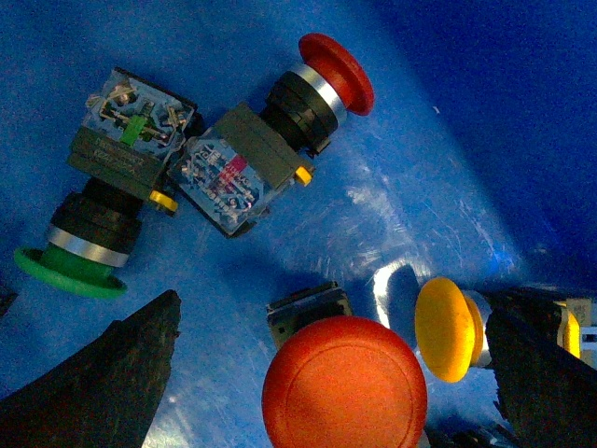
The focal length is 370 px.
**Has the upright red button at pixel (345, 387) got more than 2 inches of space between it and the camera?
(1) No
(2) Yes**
(2)

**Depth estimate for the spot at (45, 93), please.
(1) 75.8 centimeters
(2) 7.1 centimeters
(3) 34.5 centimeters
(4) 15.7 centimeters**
(4)

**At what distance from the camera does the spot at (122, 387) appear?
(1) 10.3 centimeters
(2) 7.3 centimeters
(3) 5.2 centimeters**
(2)

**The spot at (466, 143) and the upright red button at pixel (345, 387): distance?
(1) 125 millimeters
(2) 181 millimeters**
(1)

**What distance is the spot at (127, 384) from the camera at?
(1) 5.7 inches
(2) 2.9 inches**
(2)

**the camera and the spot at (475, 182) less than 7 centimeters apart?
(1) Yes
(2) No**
(2)

